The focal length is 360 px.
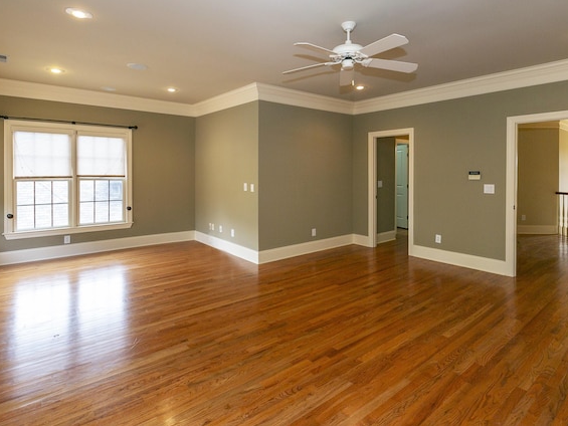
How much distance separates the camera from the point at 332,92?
5.89m

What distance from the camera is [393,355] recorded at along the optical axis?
275 centimetres

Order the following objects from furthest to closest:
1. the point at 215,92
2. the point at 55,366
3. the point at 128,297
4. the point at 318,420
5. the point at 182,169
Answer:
the point at 182,169 → the point at 215,92 → the point at 128,297 → the point at 55,366 → the point at 318,420

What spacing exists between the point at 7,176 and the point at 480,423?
6.50 meters

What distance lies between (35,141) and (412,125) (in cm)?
598

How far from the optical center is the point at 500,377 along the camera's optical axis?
7.94ft

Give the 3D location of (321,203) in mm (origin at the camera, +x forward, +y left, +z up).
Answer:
(6435, -666, 171)

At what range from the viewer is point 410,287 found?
436 centimetres

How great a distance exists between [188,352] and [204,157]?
4.77 m

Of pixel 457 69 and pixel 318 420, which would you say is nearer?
pixel 318 420

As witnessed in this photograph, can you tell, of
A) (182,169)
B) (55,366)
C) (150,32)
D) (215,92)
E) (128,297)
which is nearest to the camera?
(55,366)

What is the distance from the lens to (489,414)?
6.74 ft

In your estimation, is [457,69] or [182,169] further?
[182,169]

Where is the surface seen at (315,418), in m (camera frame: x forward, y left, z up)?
(2.05, -0.18, -1.16)

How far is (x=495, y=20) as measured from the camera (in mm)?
3106

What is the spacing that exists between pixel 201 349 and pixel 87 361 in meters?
0.82

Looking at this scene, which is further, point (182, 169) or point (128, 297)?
point (182, 169)

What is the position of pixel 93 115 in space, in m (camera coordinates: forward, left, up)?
(6.18, 3.20, 1.65)

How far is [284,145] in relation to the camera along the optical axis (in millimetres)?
5828

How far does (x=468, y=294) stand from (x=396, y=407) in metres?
2.44

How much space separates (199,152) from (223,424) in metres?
5.84

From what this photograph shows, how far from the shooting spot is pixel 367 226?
678 cm

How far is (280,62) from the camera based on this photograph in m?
4.32
